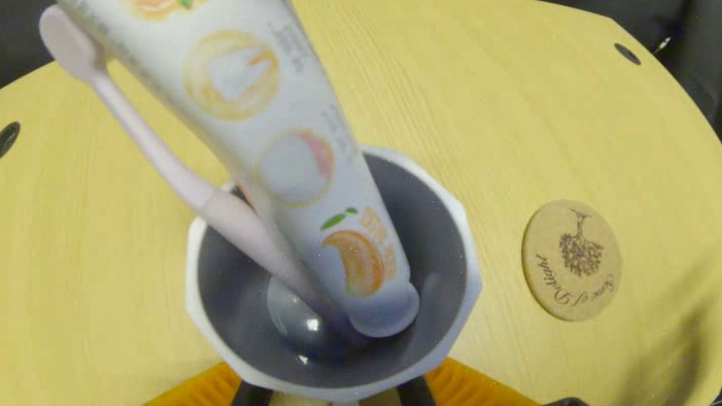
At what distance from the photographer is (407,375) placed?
3.17 inches

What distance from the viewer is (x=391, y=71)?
26.1cm

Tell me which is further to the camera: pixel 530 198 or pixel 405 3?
pixel 405 3

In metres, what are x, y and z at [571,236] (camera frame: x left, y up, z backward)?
(-0.157, -0.028, -0.208)

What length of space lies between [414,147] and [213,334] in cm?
18.9

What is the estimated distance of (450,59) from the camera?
0.276 metres

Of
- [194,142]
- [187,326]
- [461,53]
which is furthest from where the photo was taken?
[461,53]

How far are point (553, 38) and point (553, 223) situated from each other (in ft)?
1.006

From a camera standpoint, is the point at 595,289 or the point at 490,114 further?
the point at 490,114

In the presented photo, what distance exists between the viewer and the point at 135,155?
0.663 feet

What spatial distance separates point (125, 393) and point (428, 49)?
1.291 ft

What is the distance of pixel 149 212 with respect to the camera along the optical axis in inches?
7.27

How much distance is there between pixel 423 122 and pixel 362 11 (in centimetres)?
18.3

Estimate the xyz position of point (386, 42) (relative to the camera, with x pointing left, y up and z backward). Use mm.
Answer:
(-28, 172, -279)

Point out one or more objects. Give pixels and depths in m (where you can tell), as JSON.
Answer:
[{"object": "white cup", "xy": [442, 261]}, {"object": "toothpaste", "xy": [239, 77]}, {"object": "pale wooden desktop", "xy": [72, 232], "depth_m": 0.170}, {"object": "round cork coaster", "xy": [571, 261], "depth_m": 0.199}, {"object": "toothbrush", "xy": [145, 140]}]

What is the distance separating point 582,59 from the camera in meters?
0.316

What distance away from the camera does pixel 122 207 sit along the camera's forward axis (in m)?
0.183

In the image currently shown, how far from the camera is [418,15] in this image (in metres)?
0.308
